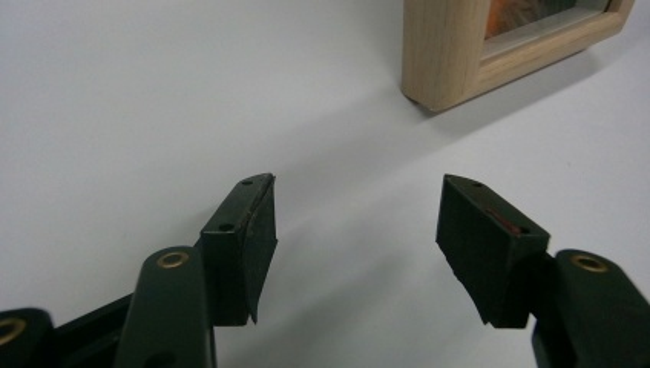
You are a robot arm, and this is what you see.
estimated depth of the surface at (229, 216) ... 7 cm.
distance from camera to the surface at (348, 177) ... 13 cm.
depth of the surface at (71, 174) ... 12 cm.
